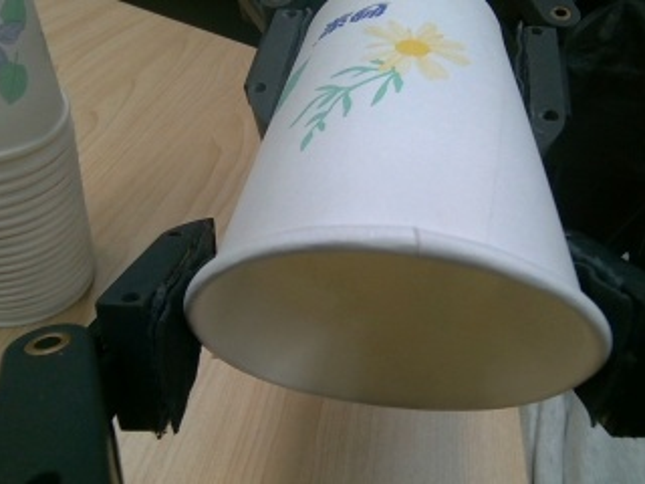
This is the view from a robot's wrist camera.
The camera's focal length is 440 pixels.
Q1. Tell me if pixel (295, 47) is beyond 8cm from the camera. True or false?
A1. True

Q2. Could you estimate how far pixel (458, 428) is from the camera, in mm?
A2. 239mm

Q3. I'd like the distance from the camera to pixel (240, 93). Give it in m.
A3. 0.429m

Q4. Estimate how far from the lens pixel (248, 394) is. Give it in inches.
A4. 8.8in

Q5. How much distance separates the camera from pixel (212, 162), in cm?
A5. 34.5cm

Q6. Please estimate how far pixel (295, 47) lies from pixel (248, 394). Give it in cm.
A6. 17.5cm

